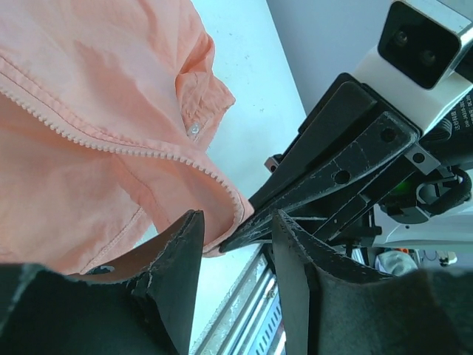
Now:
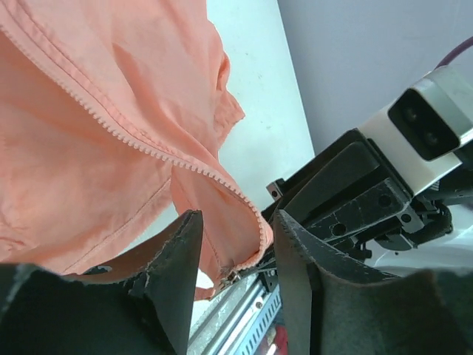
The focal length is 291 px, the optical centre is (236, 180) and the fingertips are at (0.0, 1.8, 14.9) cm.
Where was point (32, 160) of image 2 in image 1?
[9, 176]
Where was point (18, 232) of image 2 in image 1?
[1, 258]
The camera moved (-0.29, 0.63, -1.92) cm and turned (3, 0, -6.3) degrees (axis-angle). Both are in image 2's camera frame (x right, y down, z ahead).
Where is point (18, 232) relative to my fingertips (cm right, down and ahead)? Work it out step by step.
Same point in image 1: (1, 258)
Lens distortion: small
Without the rotation = (1, 258) rotated by (-3, 0, 6.3) degrees = (-10, 248)
Shift in x = -10 − 18 = -28 px
Pixels from centre = -10 − 236 = -246 px
Depth = (focal length × move right − pixels from centre × move ahead) ÷ shift = (291 × (-0.29) − (-246) × (-1.92)) ÷ (-28) = (-84.39 − 472.32) ÷ (-28) = -556.71 ÷ (-28) = 19.9 cm
Right of the camera ≈ -15.1 cm
Down from the camera ≈ 3.6 cm
From the fingertips = (right, down, depth) − fingertips = (-15.1, 3.6, 19.9) − (0.0, 1.8, 14.9) = (-15.1, 1.8, 5.0) cm
Would the fingertips close on that exact spot? no
